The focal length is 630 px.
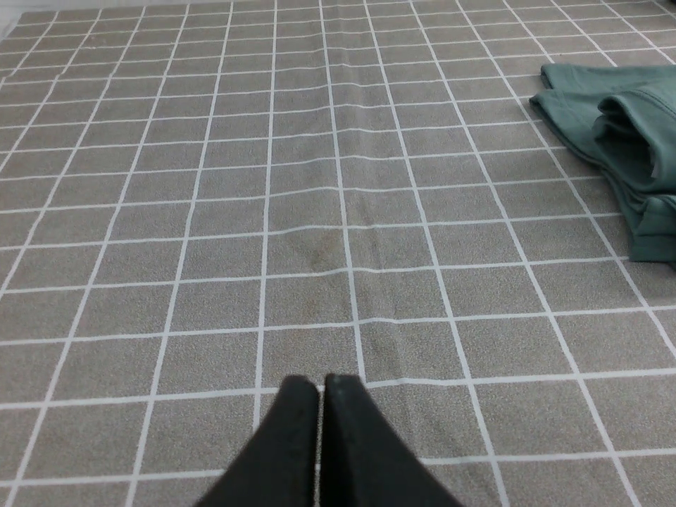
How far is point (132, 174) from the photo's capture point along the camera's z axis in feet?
1.407

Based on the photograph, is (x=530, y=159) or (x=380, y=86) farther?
(x=380, y=86)

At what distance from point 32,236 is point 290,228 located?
6.16 inches

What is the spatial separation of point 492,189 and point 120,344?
23.8 centimetres

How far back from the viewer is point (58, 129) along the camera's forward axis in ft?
1.581

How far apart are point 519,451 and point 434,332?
0.070m

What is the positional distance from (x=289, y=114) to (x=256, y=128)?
31 mm

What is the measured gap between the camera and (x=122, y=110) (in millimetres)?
504

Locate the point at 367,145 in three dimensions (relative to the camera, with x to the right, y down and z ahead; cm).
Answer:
(2.0, -7.6, 44.8)

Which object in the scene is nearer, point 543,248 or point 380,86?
point 543,248

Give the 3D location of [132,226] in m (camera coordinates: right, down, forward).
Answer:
(-0.125, -0.017, 0.383)

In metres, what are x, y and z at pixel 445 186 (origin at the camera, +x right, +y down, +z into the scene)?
(0.067, -0.042, 0.405)

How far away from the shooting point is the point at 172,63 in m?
0.574

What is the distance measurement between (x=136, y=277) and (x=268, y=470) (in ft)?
0.934

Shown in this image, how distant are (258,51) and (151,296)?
33.3 centimetres

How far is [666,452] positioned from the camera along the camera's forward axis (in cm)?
25.6

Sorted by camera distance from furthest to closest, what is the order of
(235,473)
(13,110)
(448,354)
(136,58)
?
1. (136,58)
2. (13,110)
3. (448,354)
4. (235,473)

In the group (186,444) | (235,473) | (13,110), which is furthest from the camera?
(13,110)

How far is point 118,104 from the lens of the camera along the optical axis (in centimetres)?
51.4

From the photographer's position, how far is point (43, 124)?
489mm

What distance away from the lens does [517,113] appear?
0.473 meters

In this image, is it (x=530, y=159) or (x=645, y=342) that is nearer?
(x=645, y=342)

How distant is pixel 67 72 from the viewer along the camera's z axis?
56.4 centimetres
